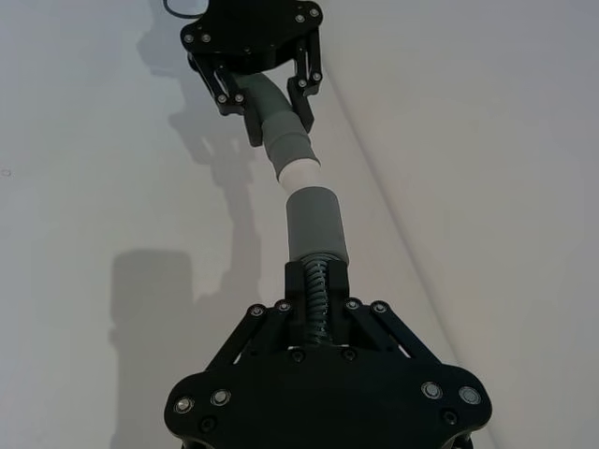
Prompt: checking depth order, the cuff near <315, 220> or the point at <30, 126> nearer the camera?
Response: the cuff near <315, 220>

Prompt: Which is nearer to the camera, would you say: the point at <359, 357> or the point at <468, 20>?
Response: the point at <359, 357>

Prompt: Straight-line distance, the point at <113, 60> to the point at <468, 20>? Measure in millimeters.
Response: 460 mm

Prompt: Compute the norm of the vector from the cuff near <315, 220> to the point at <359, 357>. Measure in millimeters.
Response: 82 mm

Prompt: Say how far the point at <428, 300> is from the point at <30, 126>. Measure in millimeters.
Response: 467 mm

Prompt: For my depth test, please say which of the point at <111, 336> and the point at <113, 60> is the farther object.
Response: the point at <113, 60>

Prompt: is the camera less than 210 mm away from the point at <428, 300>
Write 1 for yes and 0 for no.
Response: 0

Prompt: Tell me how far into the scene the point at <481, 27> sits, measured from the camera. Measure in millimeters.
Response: 483 mm

